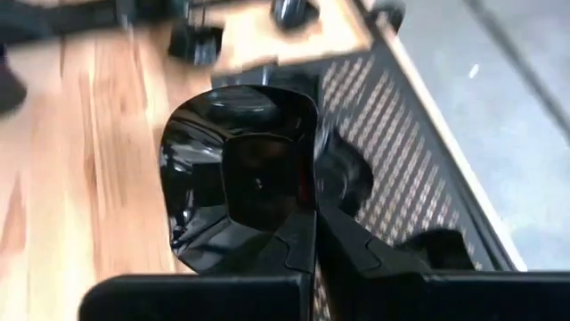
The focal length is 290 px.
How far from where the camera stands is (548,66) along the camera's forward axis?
158.9 cm

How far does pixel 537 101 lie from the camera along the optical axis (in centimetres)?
149.7

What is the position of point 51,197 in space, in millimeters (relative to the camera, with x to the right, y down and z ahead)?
(-338, 53, 403)

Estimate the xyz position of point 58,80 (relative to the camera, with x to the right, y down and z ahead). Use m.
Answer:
(-0.387, -0.132, 0.475)

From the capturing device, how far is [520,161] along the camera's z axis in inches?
53.52

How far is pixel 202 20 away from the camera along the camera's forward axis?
52.9cm

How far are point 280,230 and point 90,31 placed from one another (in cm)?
60.9

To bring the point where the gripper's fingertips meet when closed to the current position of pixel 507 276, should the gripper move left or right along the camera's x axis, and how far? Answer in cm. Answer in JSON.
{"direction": "right", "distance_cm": 1.6}

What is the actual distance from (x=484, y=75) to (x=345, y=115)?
1.49 m

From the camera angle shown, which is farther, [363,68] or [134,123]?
[363,68]

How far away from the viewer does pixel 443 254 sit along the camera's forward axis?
381 millimetres

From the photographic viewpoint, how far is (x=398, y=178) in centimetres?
41.9

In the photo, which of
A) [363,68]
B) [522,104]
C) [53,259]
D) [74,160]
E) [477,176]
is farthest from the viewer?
[522,104]

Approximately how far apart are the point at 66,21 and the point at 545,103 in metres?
1.99

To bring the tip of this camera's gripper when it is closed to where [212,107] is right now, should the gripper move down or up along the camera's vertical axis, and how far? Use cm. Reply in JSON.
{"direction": "up", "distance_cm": 4.3}

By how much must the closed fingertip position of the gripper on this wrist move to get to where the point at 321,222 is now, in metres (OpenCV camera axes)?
(-0.001, 0.000, -0.023)

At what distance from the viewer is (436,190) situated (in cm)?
41.5

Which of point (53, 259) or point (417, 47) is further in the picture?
point (417, 47)

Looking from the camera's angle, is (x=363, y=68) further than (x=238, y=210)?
Yes

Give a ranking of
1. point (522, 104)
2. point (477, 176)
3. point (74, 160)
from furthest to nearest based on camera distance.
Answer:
point (522, 104) > point (477, 176) > point (74, 160)

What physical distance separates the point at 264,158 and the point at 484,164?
1532mm

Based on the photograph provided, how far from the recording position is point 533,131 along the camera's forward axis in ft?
4.68

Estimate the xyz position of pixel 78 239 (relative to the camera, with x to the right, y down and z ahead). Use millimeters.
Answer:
(-285, 106, 384)

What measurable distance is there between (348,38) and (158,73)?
34.2 centimetres

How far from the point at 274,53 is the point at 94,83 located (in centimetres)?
30.6

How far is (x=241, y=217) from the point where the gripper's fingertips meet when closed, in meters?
0.04

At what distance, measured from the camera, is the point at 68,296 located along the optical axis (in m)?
0.36
